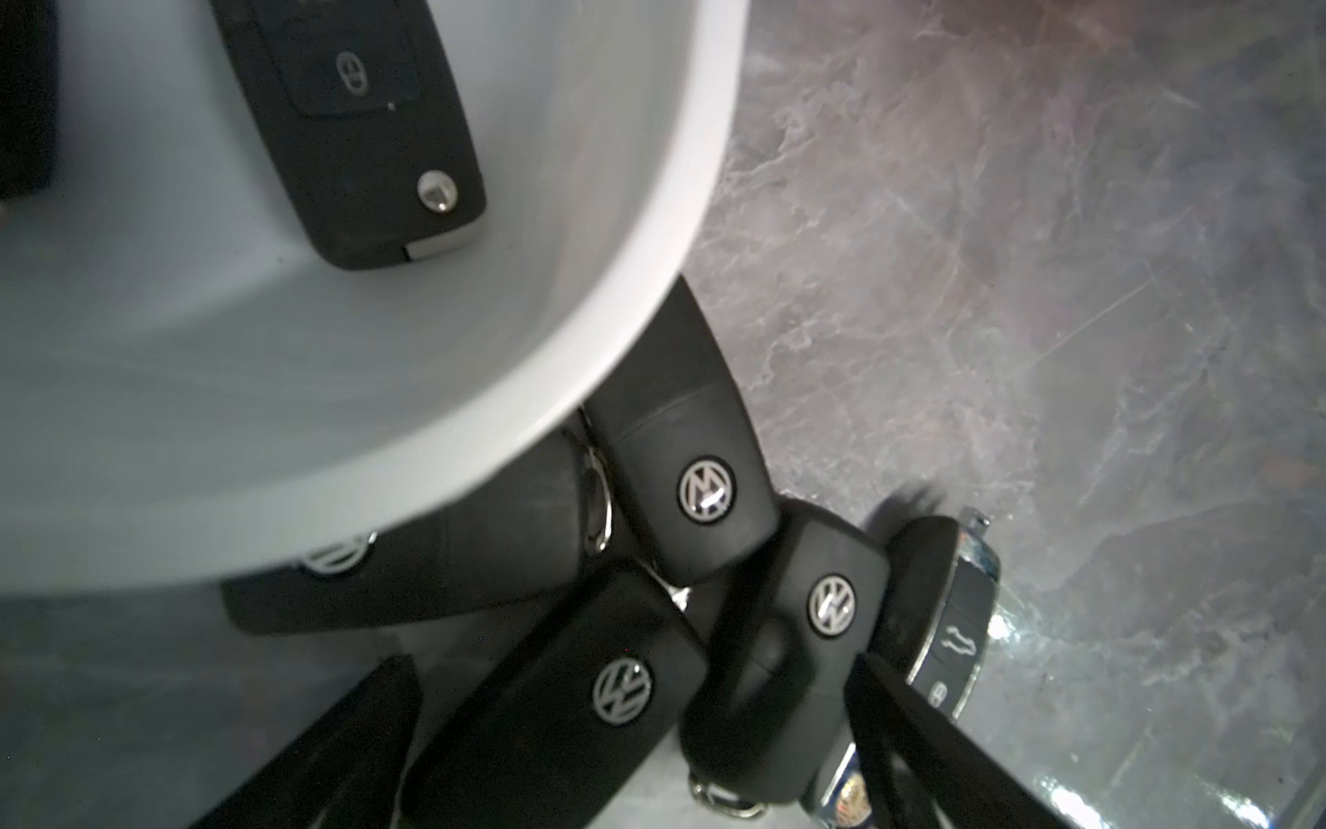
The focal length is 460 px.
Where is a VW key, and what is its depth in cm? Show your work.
Pixel: (617, 688)
Edge pixels: (496, 667), (622, 783)
Apparent size = √((622 − 496)² + (783 − 667)²) = 171 px
Actual size ≈ 3.2 cm
Depth = focal length × actual size ÷ apparent size = 460 × 3.2 ÷ 171 = 8.6 cm
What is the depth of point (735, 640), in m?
0.100
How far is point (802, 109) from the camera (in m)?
0.126
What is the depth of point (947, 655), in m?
0.107
